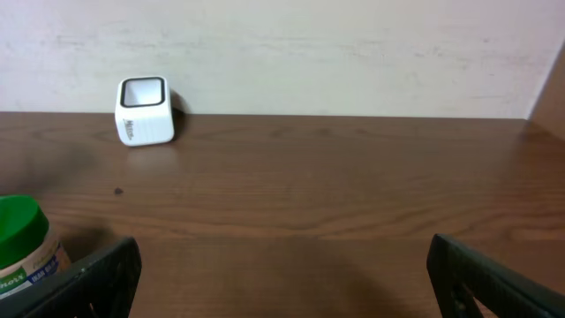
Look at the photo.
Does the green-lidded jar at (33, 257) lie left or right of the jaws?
Left.
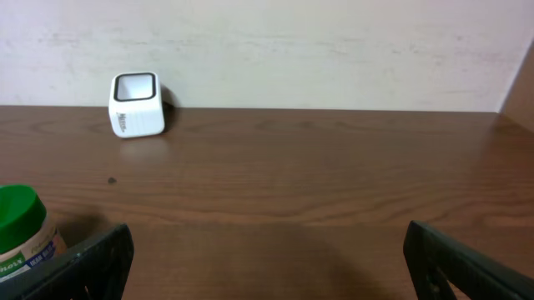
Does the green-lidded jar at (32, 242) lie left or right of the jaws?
Left.
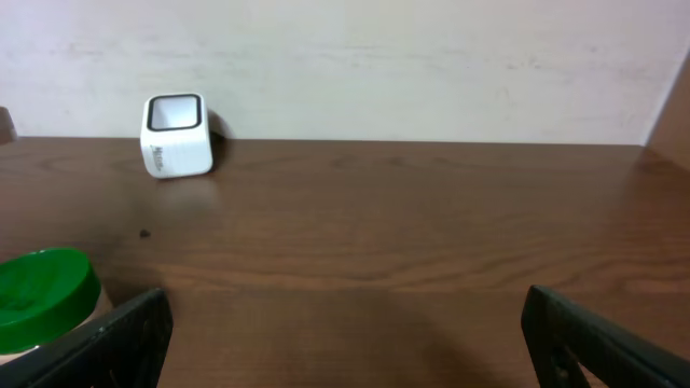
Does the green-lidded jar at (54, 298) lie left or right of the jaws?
Left.
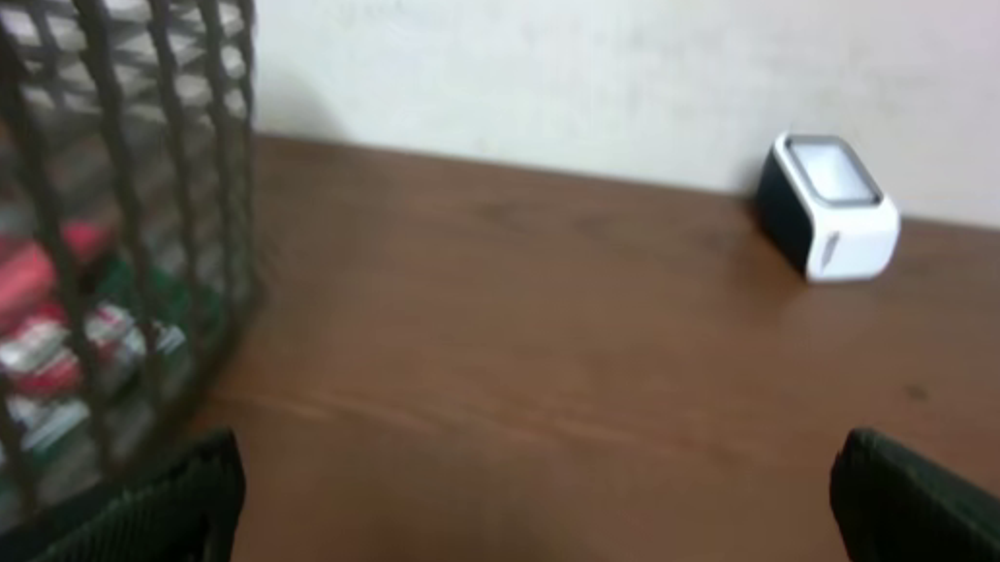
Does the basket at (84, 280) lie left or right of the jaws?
Left.
